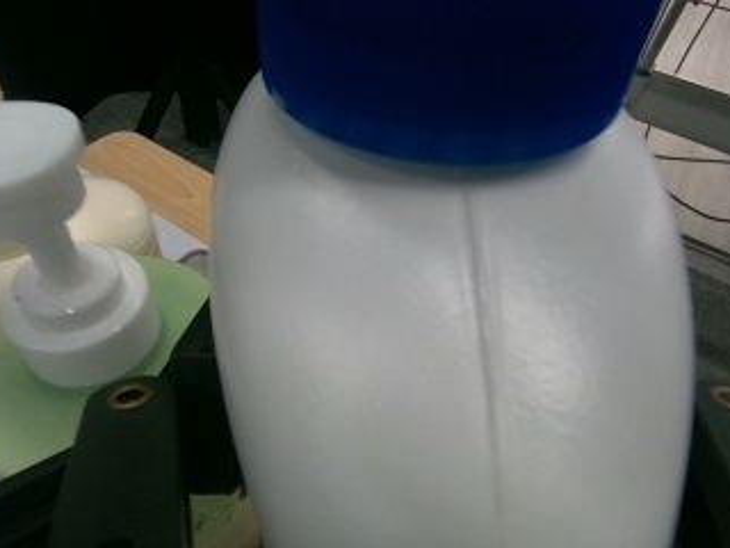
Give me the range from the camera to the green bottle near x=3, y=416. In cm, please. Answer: 12.5cm
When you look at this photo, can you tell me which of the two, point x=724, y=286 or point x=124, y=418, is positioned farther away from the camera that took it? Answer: Point x=724, y=286
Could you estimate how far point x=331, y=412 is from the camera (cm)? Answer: 6.2cm
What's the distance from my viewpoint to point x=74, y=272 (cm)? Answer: 11.5cm
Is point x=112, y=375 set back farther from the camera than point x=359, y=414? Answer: Yes
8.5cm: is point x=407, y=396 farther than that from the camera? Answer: No
